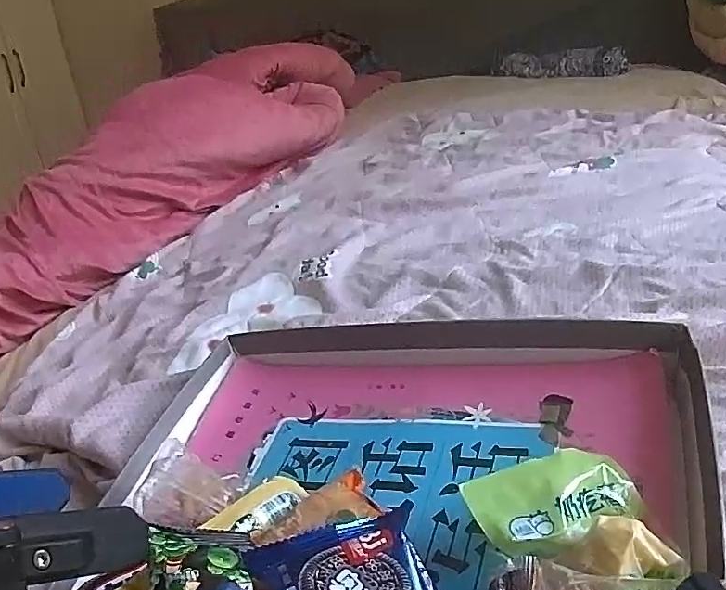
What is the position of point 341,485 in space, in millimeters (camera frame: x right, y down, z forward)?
(-11, 84, 243)

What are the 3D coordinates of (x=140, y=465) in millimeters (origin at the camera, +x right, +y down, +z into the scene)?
(-135, 93, 309)

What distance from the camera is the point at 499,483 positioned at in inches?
8.36

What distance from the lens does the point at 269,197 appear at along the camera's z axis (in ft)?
2.730

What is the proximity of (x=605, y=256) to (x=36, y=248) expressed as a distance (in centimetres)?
69.9

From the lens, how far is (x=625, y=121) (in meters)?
0.817

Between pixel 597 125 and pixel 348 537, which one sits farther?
pixel 597 125

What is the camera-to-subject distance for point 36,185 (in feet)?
2.416

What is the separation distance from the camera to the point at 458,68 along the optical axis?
6.222 ft

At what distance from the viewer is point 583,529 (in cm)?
19.0

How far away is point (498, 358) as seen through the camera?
0.327 m

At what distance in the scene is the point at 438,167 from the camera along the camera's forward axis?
2.475 feet

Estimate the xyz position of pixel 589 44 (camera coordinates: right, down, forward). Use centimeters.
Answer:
(70.5, -88.5, 169.4)

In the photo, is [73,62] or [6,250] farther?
[73,62]

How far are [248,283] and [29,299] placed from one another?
0.375 m

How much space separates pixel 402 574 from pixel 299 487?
91 millimetres

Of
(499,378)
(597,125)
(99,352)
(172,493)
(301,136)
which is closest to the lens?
(172,493)

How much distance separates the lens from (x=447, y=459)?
10.81 inches

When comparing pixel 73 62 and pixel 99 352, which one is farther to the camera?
pixel 73 62

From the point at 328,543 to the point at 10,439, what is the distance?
1.122 ft

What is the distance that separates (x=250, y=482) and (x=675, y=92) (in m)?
1.308

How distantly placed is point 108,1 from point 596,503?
3.000m

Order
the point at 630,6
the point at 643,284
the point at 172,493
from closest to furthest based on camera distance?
the point at 172,493 → the point at 643,284 → the point at 630,6
